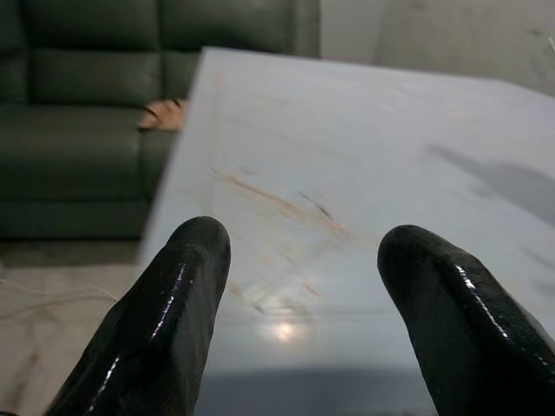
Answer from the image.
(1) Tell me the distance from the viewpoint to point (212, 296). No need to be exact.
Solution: 9cm
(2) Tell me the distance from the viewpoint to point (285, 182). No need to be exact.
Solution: 30cm
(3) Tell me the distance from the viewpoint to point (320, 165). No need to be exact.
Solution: 34cm
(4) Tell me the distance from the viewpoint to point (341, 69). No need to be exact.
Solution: 77cm
